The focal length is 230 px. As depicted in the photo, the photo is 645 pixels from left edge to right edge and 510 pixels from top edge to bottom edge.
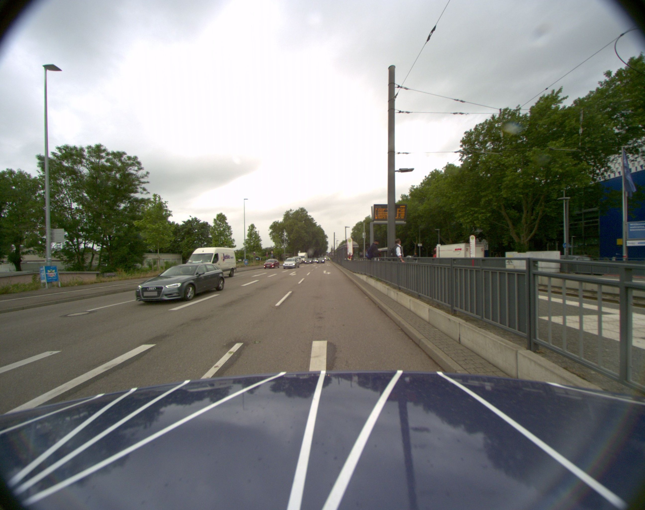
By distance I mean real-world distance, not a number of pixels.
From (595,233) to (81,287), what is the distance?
82.6 meters

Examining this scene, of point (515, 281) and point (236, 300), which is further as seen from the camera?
point (515, 281)

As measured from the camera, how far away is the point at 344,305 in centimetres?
748

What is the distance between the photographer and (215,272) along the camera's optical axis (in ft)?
36.2

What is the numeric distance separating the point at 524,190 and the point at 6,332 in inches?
1384

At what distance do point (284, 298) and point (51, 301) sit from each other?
10.1m

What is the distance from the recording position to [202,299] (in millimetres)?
9632

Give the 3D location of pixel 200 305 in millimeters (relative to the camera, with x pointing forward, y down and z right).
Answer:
(8423, 1770, -4600)

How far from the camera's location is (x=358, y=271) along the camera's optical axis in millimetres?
14799

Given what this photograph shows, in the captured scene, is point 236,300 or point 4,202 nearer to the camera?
point 236,300

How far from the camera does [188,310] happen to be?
7643 millimetres

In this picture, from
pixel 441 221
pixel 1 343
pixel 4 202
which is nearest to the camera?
pixel 1 343

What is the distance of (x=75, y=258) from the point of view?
1190 inches

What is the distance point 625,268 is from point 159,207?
3257 centimetres

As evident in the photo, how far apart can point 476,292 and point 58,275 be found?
19634mm

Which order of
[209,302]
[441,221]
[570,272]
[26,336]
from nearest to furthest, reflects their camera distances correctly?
[26,336]
[209,302]
[570,272]
[441,221]

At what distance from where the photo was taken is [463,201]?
104ft

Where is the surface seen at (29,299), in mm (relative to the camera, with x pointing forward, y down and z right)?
(10083, 1853, -13105)

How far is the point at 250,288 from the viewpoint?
1263cm

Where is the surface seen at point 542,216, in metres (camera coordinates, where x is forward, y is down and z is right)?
(29.08, -5.23, 28.13)

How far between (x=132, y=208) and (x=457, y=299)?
41.3 meters

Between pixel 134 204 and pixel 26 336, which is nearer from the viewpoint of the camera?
pixel 26 336

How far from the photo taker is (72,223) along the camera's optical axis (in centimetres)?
2630
